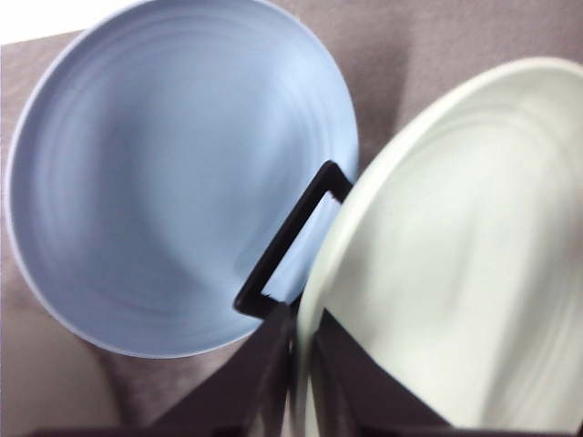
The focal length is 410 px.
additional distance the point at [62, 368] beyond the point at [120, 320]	0.082 m
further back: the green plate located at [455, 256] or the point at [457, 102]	the green plate located at [455, 256]
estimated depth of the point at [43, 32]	0.527 m
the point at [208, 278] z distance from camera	0.264 m
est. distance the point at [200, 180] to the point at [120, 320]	0.089 m
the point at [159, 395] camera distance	0.313 m
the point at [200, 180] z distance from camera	0.244 m
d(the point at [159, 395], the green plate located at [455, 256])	0.253 m
